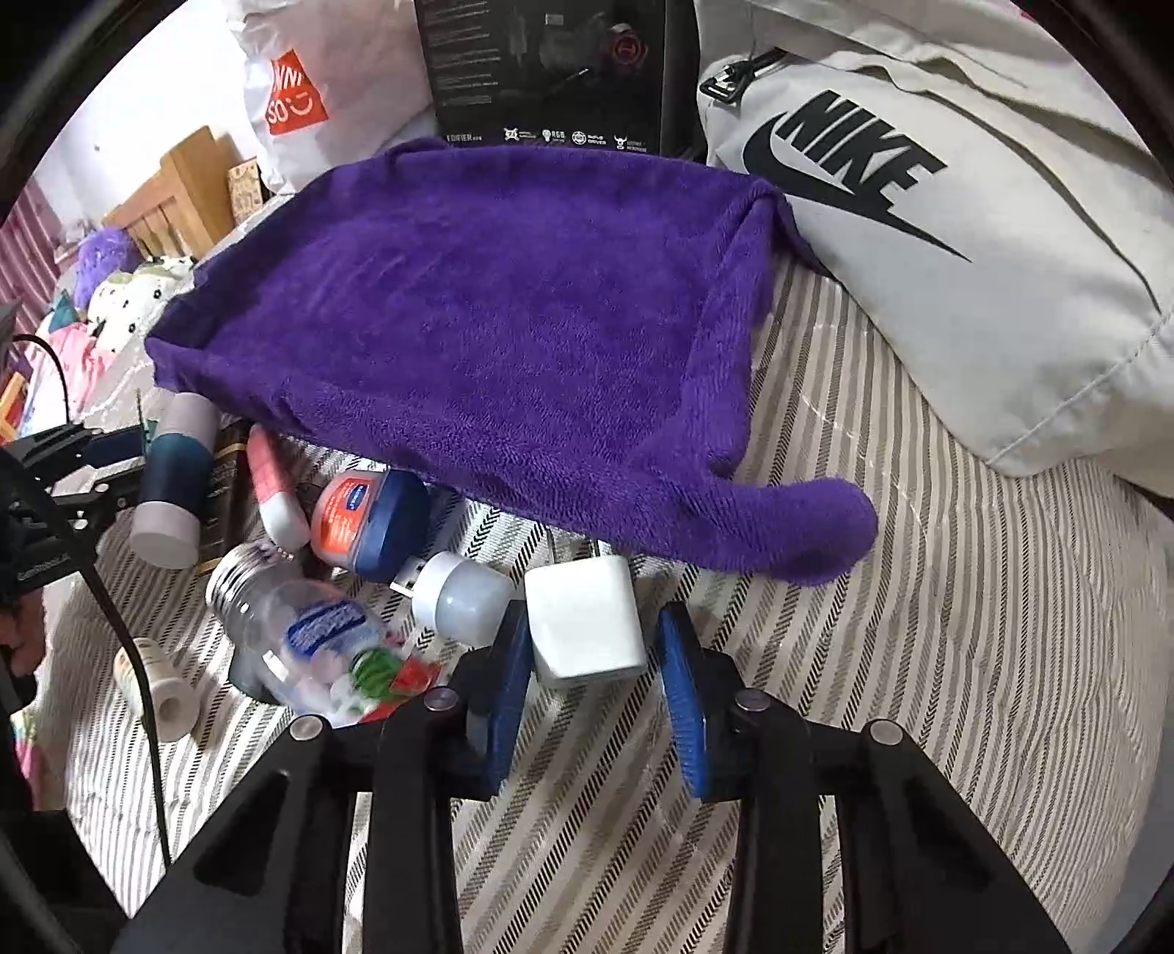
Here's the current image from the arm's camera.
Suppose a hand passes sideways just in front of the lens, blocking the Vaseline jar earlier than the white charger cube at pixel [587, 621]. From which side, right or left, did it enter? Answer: left
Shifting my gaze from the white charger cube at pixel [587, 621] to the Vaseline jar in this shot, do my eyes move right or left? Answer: left
